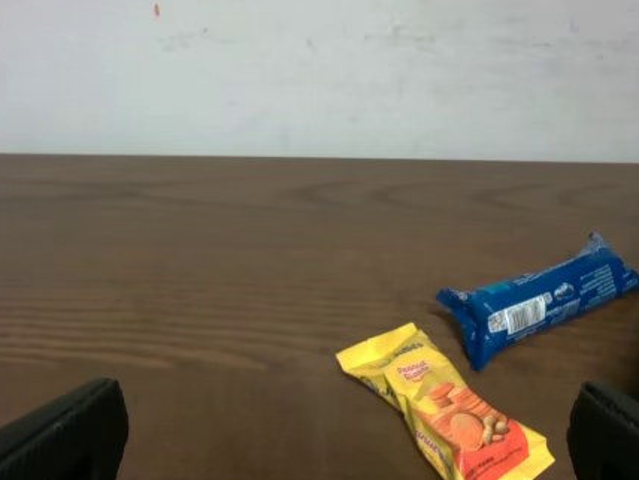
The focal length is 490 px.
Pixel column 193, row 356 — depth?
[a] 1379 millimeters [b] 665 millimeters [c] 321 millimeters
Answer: [c]
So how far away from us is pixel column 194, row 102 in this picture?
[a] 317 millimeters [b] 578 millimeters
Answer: [b]
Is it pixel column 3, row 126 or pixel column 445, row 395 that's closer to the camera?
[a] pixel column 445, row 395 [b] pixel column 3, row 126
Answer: [a]
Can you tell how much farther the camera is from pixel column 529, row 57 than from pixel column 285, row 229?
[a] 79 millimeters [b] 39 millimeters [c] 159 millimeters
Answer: [a]
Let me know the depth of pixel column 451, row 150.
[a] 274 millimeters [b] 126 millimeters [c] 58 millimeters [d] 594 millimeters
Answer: [d]
